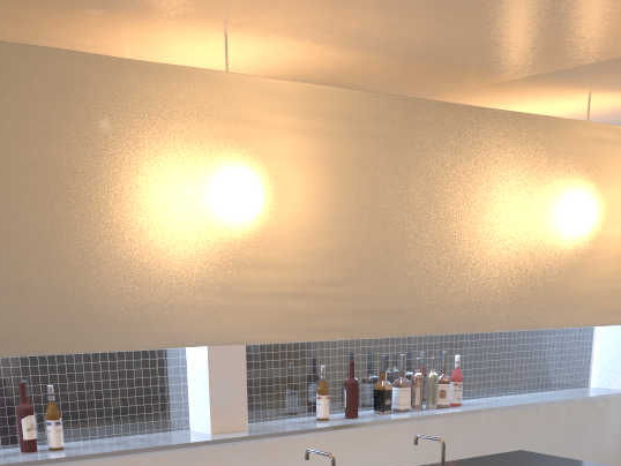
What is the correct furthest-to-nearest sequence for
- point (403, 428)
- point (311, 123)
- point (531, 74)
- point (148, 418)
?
point (403, 428) > point (148, 418) > point (531, 74) > point (311, 123)

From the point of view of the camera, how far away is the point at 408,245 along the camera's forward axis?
6.36 ft

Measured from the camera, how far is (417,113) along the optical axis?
6.43ft

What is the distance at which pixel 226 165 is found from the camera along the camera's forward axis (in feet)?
5.61

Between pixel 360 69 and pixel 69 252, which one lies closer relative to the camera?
pixel 69 252

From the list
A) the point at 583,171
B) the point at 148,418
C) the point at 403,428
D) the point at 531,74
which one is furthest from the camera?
the point at 403,428

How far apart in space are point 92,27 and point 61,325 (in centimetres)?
48

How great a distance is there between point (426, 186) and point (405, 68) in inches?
8.7

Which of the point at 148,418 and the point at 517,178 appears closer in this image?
the point at 517,178

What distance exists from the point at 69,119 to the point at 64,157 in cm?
5

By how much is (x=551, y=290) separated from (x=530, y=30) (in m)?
0.62

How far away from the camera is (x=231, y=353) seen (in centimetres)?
289

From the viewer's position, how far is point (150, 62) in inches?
64.6

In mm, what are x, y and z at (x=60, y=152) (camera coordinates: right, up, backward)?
(-364, 105, -1540)

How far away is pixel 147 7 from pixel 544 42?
2.18 ft

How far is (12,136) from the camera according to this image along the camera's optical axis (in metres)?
1.50

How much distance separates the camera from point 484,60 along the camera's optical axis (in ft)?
6.48

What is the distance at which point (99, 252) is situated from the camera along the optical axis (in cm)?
156

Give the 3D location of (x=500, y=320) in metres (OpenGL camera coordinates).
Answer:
(0.40, -0.17, -2.09)

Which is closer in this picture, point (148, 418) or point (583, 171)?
point (583, 171)

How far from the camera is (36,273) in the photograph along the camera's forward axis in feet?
4.93

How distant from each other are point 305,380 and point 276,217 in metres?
1.51

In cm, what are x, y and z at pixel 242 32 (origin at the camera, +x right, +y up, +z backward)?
(-11, 29, -176)
